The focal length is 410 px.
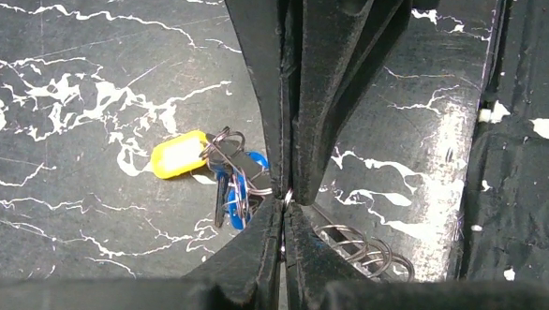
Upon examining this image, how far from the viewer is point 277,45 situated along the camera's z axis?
105mm

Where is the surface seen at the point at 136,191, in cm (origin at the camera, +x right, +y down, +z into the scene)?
(-8.8, 2.3, 26.3)

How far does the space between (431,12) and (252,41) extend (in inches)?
7.85

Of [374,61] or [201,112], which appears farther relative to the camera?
[201,112]

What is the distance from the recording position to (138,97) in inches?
10.99

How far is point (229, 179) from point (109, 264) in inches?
3.64

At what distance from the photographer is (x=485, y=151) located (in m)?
0.238

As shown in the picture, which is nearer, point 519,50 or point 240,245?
point 240,245

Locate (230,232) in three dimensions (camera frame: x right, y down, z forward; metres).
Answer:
(-0.026, 0.047, 0.247)

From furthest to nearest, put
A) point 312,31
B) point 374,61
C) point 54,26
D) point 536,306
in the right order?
point 54,26, point 374,61, point 312,31, point 536,306

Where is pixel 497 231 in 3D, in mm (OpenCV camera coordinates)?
(128, 44, 226)

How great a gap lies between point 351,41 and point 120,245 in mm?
212

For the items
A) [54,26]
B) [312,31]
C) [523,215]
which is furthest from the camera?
[54,26]

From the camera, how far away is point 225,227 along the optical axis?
0.248 meters

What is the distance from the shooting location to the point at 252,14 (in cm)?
10.2

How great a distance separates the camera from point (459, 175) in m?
0.234

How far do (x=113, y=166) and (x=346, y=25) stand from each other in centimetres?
21.7

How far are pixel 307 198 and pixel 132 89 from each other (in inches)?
7.39

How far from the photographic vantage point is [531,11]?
0.254 meters

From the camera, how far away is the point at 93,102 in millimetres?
284

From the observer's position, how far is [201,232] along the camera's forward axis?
0.249m

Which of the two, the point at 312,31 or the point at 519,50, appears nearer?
the point at 312,31
